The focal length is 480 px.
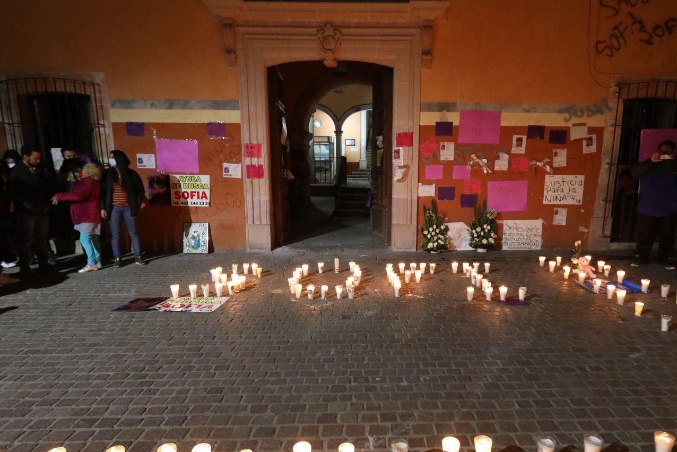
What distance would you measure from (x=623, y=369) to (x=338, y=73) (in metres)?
12.8

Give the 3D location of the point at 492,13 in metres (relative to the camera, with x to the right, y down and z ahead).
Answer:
(2.96, -4.01, 9.26)

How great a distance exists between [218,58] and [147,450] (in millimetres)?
7905

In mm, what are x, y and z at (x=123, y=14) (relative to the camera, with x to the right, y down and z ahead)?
(-3892, -3848, 9614)

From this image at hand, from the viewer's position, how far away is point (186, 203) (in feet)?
32.8

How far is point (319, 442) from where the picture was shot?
3350 millimetres

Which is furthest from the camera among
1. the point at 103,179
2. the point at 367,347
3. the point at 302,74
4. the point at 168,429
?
the point at 302,74

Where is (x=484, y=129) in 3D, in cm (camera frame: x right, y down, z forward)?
(293, -190, 952)

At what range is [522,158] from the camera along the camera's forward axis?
31.4ft

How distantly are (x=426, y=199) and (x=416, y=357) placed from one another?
5.40 meters

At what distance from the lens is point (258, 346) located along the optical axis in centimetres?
517

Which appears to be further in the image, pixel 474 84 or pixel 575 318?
pixel 474 84

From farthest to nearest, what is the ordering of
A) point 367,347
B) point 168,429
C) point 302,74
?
point 302,74
point 367,347
point 168,429

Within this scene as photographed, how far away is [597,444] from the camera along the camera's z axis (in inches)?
112

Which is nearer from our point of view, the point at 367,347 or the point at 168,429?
the point at 168,429

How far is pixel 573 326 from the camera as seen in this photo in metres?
5.43

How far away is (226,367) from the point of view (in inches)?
184

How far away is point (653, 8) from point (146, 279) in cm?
1046

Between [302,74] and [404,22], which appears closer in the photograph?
[404,22]

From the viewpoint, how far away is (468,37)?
9.34 meters

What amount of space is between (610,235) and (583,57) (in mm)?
3589

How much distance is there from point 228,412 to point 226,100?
7.19 meters

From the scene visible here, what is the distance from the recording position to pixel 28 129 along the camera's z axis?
10051 mm
